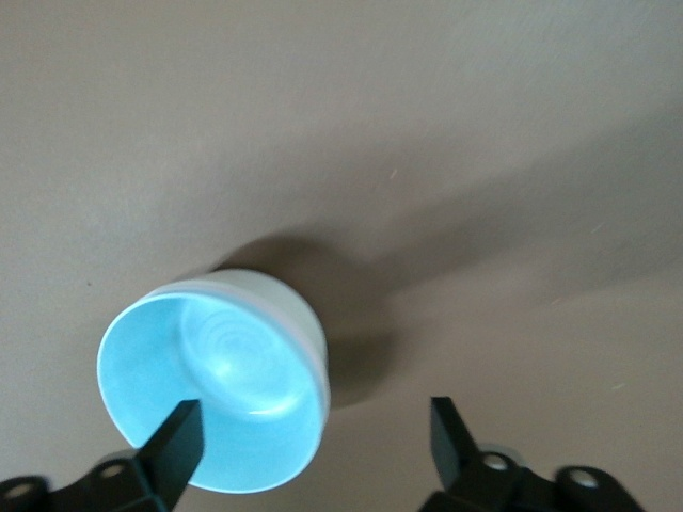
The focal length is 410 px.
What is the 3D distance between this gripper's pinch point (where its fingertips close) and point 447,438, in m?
0.059

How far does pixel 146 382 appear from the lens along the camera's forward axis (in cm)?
23.1

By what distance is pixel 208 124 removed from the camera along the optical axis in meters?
0.223

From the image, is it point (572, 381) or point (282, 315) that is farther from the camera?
point (572, 381)

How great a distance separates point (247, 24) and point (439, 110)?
0.104 m

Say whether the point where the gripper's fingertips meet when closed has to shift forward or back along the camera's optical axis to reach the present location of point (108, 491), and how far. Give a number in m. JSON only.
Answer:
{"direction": "back", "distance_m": 0.067}

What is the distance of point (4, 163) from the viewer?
9.94 inches

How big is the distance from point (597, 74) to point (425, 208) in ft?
0.315

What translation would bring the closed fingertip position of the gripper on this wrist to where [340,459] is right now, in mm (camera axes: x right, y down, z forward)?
(9, 81, 123)

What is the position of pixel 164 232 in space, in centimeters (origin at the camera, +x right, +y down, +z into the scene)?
(-10.9, -1.6, 24.9)

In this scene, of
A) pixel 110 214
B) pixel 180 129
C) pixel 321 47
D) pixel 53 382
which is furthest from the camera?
pixel 53 382

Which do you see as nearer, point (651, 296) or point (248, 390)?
point (651, 296)

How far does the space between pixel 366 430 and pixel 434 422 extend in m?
0.146

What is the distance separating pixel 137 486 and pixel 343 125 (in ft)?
0.570

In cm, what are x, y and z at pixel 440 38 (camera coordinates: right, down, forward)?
(4.4, -10.1, 18.9)

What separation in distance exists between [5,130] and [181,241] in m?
0.123

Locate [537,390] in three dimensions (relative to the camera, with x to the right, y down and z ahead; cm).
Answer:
(11.3, 7.8, 24.1)

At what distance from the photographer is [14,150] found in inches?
9.75

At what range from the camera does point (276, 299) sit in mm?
218

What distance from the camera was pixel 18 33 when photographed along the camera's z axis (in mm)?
223

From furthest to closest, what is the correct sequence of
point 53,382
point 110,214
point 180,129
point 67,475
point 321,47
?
point 67,475
point 53,382
point 110,214
point 180,129
point 321,47

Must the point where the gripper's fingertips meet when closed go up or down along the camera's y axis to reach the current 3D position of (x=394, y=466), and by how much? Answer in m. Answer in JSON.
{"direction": "down", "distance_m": 0.083}

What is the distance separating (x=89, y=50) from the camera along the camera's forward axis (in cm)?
22.0

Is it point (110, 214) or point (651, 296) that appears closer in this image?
point (651, 296)

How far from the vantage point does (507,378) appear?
24.1 cm

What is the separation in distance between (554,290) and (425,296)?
68mm

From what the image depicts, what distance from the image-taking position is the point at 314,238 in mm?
234
